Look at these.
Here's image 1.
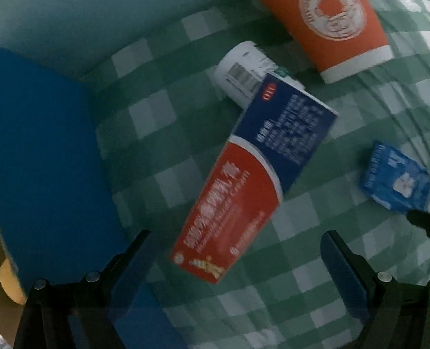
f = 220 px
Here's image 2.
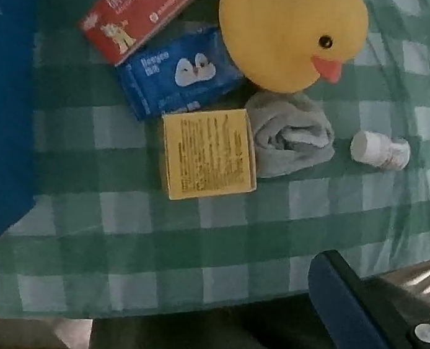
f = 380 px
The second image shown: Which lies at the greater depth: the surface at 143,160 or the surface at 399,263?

the surface at 399,263

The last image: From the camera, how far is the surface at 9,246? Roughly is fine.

about 261 mm

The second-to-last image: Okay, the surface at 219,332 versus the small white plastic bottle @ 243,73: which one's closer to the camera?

the small white plastic bottle @ 243,73

